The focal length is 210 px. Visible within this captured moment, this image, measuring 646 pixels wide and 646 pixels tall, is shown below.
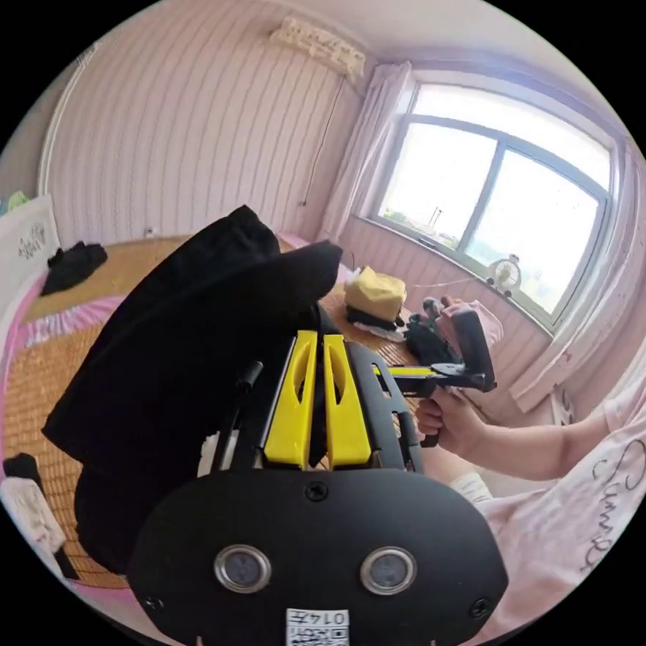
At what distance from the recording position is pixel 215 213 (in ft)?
5.026

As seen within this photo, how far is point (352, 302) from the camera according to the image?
1009mm

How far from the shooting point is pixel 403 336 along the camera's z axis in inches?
40.55

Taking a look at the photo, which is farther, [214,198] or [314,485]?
[214,198]

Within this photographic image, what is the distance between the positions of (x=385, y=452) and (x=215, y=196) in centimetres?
202.9

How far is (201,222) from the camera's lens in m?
1.497

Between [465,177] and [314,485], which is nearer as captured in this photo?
[314,485]

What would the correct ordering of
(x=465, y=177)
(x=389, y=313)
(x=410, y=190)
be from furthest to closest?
1. (x=410, y=190)
2. (x=465, y=177)
3. (x=389, y=313)

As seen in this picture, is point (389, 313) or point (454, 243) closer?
point (389, 313)

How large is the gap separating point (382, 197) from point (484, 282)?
1.398m

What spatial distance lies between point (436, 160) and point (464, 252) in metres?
0.977

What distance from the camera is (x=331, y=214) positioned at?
224.0cm

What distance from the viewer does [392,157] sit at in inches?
69.54

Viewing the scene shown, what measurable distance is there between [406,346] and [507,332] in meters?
1.166

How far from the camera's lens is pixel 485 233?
1.373 meters

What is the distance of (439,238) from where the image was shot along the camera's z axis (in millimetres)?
1717

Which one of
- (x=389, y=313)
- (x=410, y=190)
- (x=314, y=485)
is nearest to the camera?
(x=314, y=485)

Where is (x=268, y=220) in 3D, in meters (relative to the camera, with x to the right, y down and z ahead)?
(-0.555, -1.054, 1.929)

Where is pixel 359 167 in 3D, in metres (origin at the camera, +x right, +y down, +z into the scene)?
(0.391, -1.685, 1.837)

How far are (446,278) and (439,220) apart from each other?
58.5cm

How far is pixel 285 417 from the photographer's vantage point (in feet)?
0.234

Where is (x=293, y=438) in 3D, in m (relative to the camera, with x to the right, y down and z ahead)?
(-0.010, 0.040, 0.064)

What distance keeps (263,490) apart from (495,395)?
7.298ft
